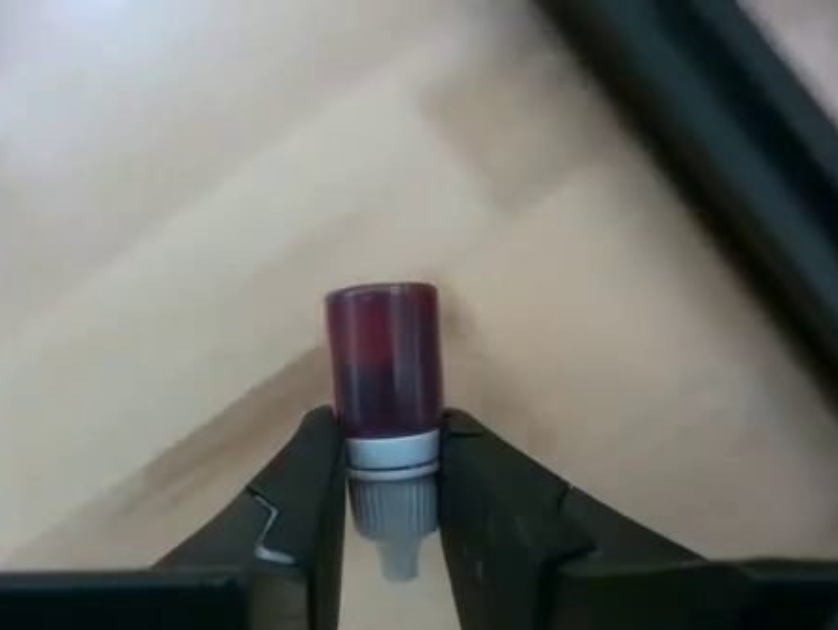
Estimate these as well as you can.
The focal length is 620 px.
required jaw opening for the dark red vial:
1.7 centimeters
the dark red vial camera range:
9.4 centimeters
